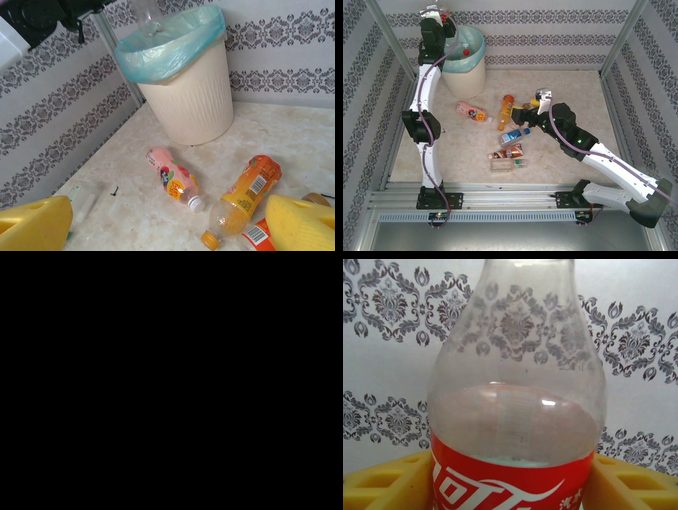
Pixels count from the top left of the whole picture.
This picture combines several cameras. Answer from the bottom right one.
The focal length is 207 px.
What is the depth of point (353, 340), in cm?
20.5
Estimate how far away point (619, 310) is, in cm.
19.2
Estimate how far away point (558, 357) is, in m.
0.185
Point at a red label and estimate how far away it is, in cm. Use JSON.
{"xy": [510, 468], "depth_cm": 5.7}
